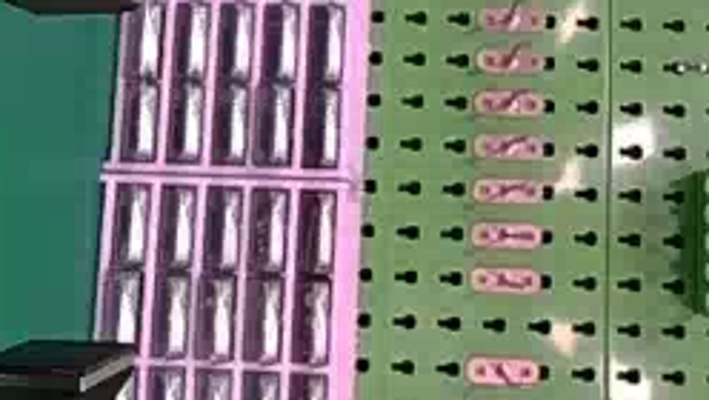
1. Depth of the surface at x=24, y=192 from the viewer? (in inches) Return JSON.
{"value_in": 19.2}
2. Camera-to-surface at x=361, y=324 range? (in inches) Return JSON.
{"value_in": 28.1}
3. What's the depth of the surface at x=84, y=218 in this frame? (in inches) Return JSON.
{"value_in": 22.1}
